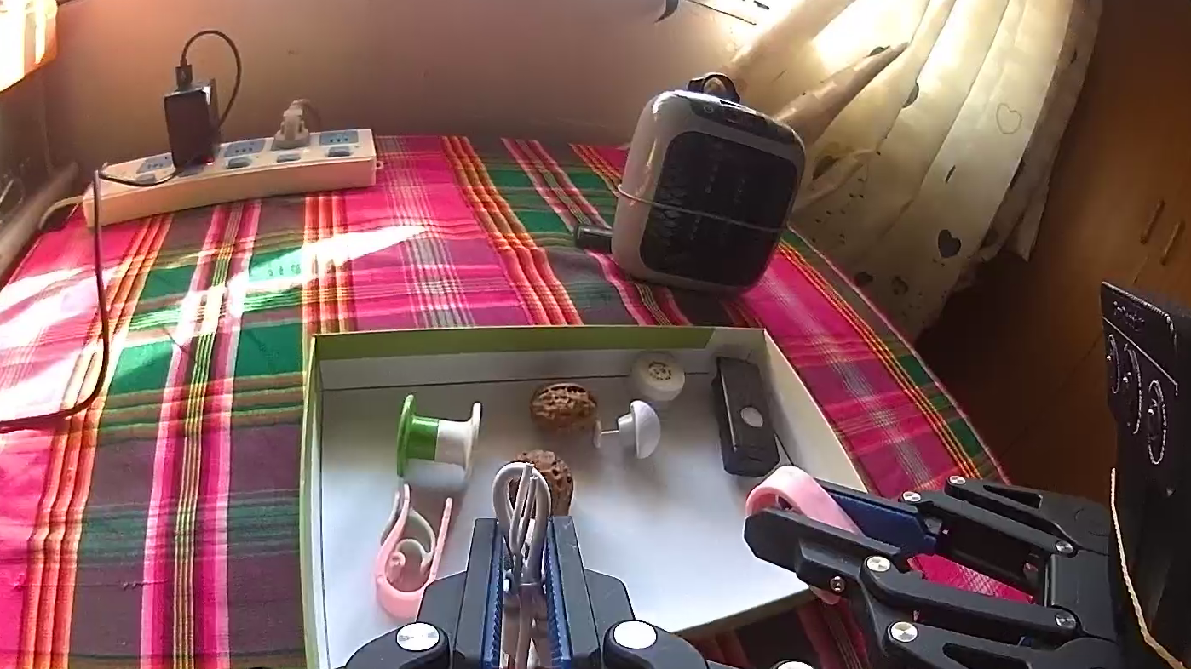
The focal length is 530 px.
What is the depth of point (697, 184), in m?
0.287
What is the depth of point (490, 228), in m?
0.365
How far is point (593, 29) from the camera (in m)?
0.463
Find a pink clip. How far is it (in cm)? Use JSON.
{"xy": [408, 560], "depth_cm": 17.6}
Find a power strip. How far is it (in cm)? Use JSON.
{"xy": [337, 161], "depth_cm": 35.8}
